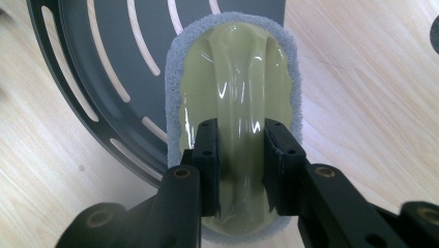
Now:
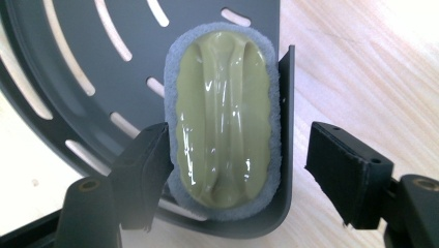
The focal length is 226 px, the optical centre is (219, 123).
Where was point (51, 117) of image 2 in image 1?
[97, 120]
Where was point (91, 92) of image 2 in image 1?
[127, 99]
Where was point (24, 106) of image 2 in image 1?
[81, 113]
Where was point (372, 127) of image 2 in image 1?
[351, 139]
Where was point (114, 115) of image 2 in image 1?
[144, 119]
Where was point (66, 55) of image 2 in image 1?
[107, 68]
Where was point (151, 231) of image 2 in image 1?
hidden
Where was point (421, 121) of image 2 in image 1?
[391, 136]
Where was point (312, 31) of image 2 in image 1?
[308, 58]
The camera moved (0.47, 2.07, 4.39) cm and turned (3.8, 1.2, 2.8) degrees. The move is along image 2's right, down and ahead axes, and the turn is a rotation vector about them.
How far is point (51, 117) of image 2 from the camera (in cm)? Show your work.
In image 1: (97, 120)
Lens distortion: small
Without the rotation = (97, 120) rotated by (-3.8, -1.2, -2.8) degrees = (91, 141)
Parallax in x = 91 - 51 = 40 px
Pixels from centre = 91 - 219 = -128 px
Depth = (focal length * move right - pixels from centre * move ahead) / parallax = (226 * 0.47 - (-128) * 4.39) / 40 = (106.22 - (-561.92)) / 40 = 668.14 / 40 = 16.7 cm
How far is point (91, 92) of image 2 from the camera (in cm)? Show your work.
In image 1: (127, 99)
Lens distortion: small
Without the rotation = (127, 99) rotated by (-3.8, -1.2, -2.8) degrees = (121, 119)
Parallax in x = 121 - 91 = 30 px
Pixels from centre = 121 - 219 = -98 px
Depth = (focal length * move right - pixels from centre * move ahead) / parallax = (226 * 0.47 - (-98) * 4.39) / 30 = (106.22 - (-430.22)) / 30 = 536.44 / 30 = 17.9 cm
